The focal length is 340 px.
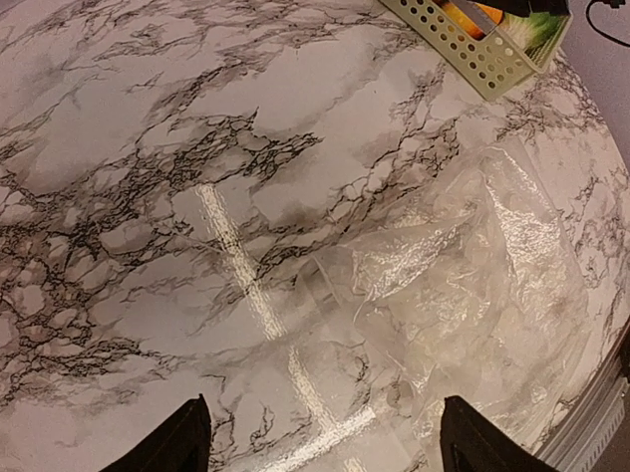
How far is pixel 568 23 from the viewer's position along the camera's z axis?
307mm

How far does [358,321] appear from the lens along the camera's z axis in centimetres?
23.8

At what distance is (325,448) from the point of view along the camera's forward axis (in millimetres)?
211

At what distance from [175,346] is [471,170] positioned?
0.29 meters

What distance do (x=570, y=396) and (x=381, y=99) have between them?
0.39 m

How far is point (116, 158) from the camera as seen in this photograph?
21.8 centimetres

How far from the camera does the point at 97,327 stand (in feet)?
0.63

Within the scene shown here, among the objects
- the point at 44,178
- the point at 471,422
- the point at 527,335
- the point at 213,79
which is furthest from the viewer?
the point at 527,335

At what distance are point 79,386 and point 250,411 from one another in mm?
124

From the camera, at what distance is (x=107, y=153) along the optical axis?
21.6 cm

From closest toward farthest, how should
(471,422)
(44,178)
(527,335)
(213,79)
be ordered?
(471,422), (44,178), (213,79), (527,335)

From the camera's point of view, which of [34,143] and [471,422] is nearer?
[471,422]

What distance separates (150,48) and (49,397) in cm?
29.3

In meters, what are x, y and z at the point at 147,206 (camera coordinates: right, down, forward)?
(-0.118, -0.021, 0.217)

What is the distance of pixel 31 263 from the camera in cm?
18.5

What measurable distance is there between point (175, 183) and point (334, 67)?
175mm

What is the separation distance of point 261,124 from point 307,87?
0.06 m

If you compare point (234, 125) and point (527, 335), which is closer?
point (234, 125)

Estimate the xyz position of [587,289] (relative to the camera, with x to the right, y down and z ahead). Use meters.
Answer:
(0.338, 0.064, 0.319)

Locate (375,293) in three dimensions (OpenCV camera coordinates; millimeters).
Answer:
(45, 43, 246)

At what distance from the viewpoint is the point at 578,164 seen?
364mm

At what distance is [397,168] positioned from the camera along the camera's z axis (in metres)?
0.27

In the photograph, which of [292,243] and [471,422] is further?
[292,243]
